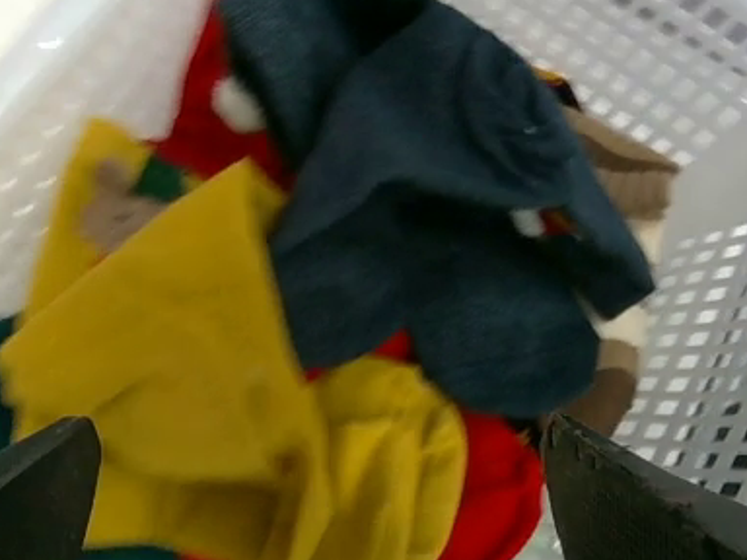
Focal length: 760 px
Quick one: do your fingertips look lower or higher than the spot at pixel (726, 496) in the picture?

In the picture, the fingertips appear higher than the spot at pixel (726, 496).

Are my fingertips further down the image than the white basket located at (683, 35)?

Yes.

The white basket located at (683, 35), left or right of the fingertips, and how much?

Around 0.140m to the right.

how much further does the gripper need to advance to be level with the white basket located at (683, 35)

0.193m.

